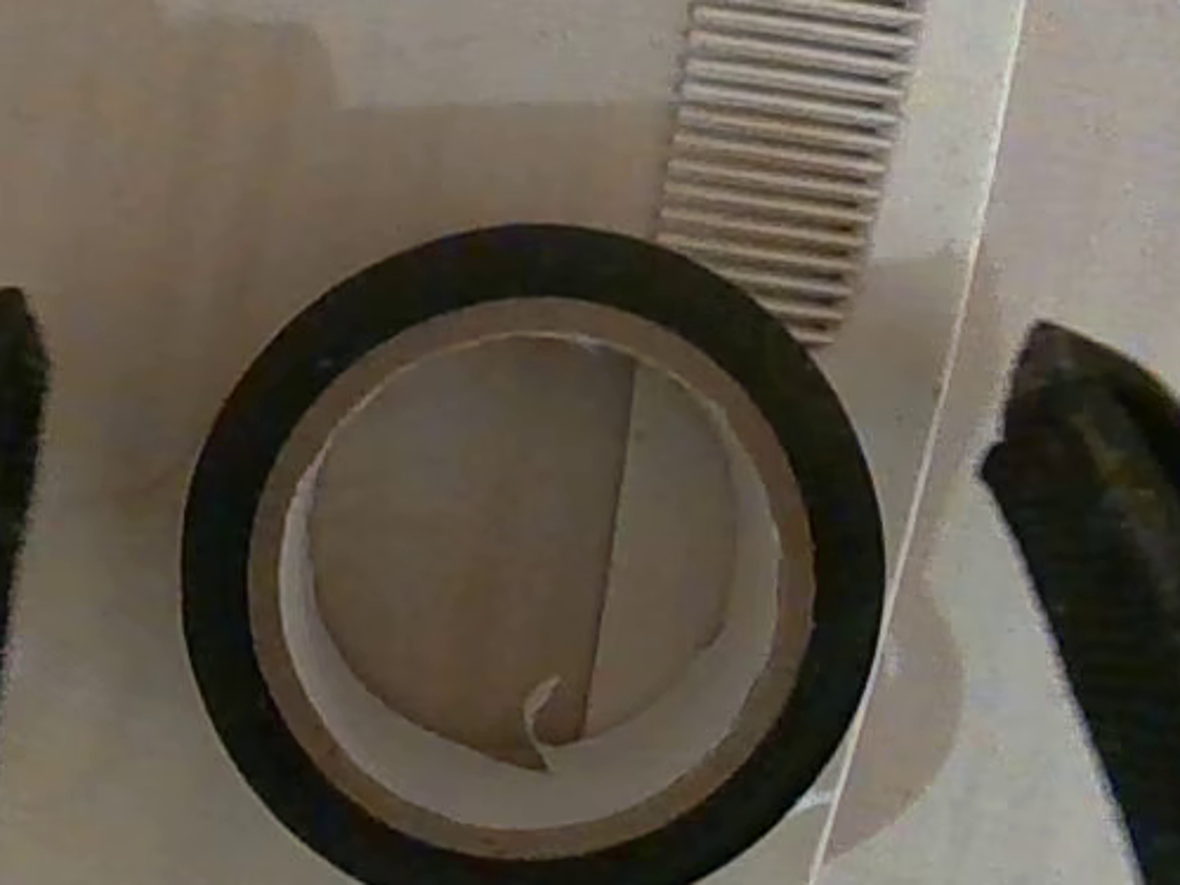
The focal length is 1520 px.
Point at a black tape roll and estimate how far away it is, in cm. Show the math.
Pixel: (503, 265)
Endpoints: (182, 573), (883, 573)
Apparent size = 883 - 182 = 701 px
True size ≈ 4.9 cm
Distance = focal length × true size / apparent size = 1520 × 4.9 / 701 = 10.6 cm
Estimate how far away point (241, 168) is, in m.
0.132
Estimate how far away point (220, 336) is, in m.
0.134
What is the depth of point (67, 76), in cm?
13.1
